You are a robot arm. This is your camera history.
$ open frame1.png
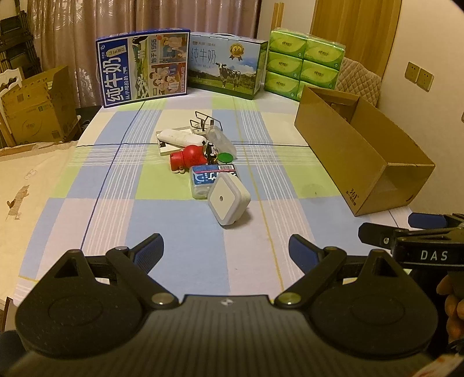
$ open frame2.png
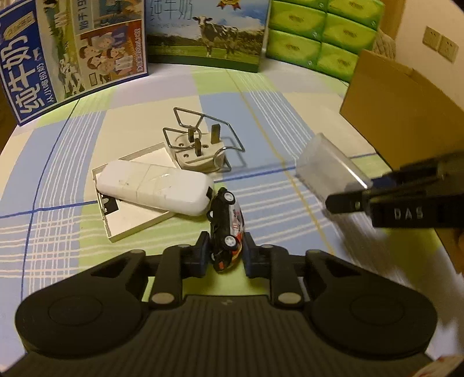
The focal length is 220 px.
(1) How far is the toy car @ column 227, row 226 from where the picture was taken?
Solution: approximately 0.147 m
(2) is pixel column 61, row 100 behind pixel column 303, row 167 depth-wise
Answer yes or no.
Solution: yes
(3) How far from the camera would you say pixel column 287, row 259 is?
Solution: approximately 0.091 m
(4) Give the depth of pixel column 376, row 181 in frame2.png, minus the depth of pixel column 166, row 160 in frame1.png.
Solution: -0.258 m
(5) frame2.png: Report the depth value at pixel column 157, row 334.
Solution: approximately 0.044 m
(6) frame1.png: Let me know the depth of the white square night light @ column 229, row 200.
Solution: approximately 0.305 m
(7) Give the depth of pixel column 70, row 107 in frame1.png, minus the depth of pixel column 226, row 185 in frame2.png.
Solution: 0.797 m
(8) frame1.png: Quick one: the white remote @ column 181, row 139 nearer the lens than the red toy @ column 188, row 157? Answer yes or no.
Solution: no
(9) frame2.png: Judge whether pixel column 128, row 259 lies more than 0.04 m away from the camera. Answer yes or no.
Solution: yes
